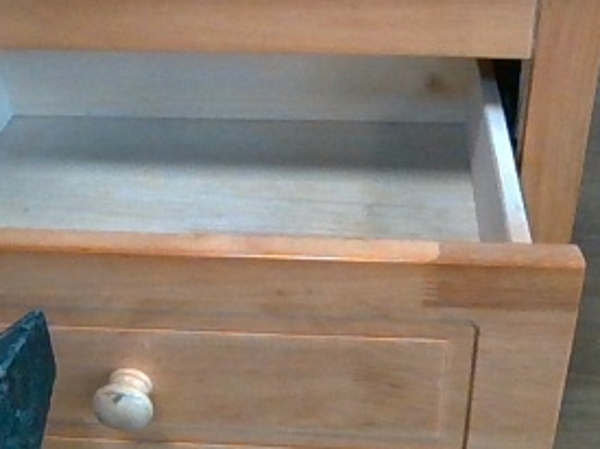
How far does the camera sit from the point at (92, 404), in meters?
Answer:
It's roughly 0.398 m from the lens.
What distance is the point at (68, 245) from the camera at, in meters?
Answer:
I'd say 0.346 m.
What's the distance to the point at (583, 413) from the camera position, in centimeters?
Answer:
Around 78.2 cm.
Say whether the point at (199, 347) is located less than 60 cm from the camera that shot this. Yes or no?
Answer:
Yes
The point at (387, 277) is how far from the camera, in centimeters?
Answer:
34.0 cm.
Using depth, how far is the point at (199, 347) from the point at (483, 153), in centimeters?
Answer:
Around 21.7 cm.
